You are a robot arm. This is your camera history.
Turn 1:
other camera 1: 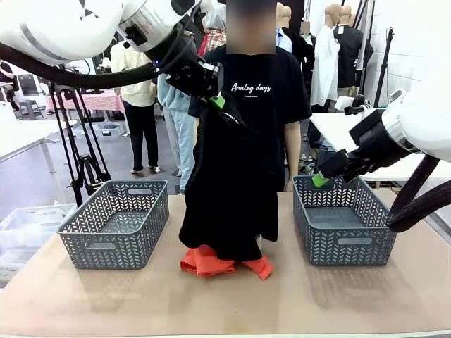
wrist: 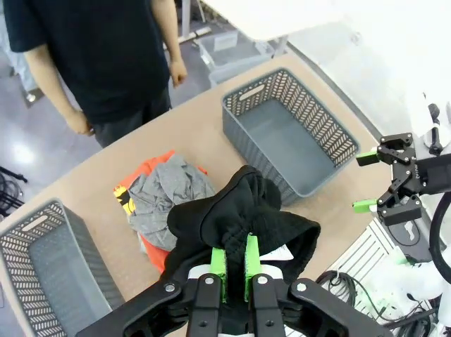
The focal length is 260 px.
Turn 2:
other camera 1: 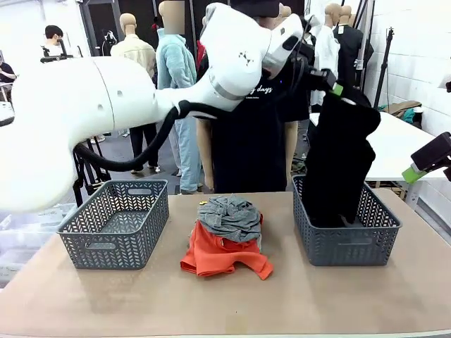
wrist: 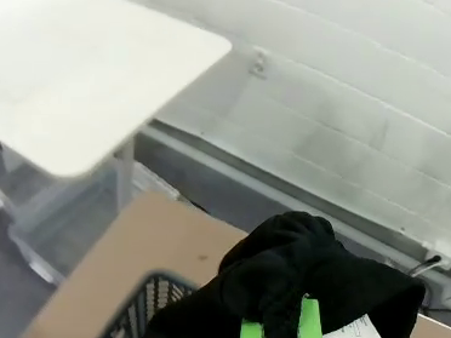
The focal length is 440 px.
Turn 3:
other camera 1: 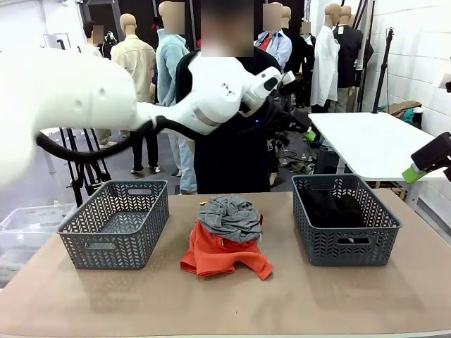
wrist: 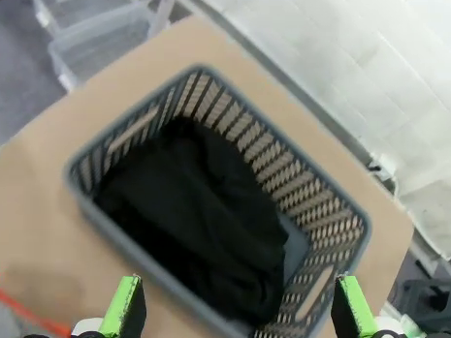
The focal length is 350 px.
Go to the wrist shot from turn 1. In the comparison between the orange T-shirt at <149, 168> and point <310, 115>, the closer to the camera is the orange T-shirt at <149, 168>.
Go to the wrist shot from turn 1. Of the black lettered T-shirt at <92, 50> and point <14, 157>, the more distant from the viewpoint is point <14, 157>.
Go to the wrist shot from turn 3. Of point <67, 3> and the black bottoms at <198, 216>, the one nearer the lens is the black bottoms at <198, 216>.
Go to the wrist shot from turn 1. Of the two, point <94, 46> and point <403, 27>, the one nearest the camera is point <94, 46>.
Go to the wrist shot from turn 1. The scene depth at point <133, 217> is 19 in.
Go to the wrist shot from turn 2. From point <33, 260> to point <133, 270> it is 40 in.
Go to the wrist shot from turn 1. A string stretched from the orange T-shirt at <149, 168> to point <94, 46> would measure 14 in.
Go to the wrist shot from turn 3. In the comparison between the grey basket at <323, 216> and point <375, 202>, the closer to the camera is the grey basket at <323, 216>.
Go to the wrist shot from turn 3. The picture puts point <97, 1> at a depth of 61 in.
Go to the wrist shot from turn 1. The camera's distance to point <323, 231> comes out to 24 in.
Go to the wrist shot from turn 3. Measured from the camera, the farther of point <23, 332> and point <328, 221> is point <328, 221>.
